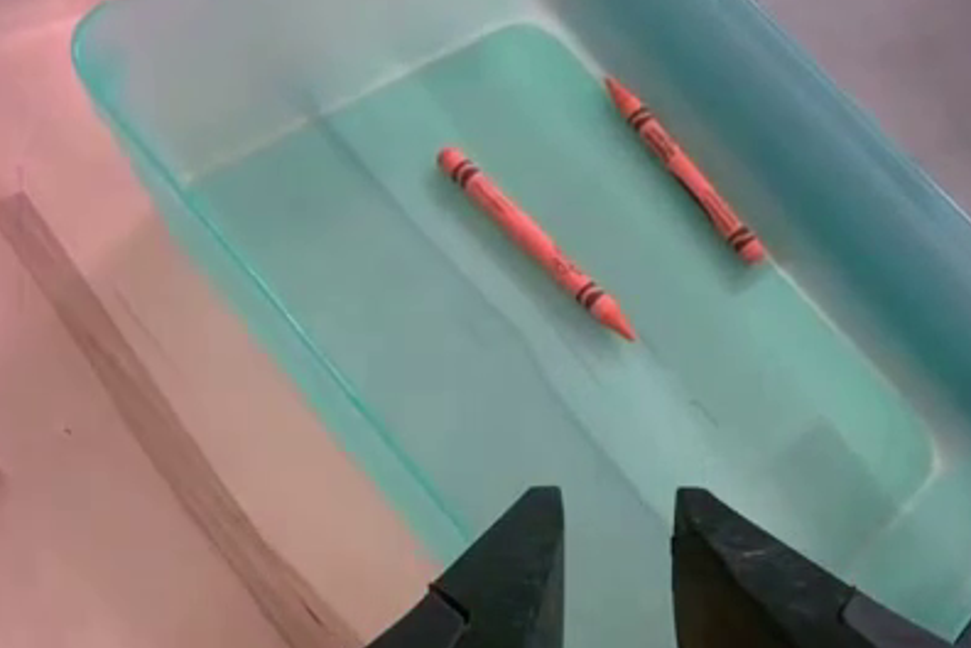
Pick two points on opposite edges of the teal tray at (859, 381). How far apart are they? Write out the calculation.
Real size ~ 19.3 cm
Edge pixels: (362, 465), (814, 66)
Apparent size = sqrt((814 - 362)**2 + (465 - 66)**2) = 603 px
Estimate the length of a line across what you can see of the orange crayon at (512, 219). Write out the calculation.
Real size ~ 9.2 cm
Edge pixels: (442, 151), (633, 337)
Apparent size = sqrt((633 - 442)**2 + (337 - 151)**2) = 267 px
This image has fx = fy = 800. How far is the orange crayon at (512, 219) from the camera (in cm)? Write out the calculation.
Distance from the camera = focal length * real size / apparent size = 800 * 9.2 / 267 = 27.6 cm
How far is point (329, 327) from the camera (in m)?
0.25
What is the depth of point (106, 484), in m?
0.22
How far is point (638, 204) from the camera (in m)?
0.30
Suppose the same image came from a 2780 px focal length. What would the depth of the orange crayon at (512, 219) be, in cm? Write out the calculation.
Distance from the camera = focal length * real size / apparent size = 2780 * 9.2 / 267 = 95.8 cm
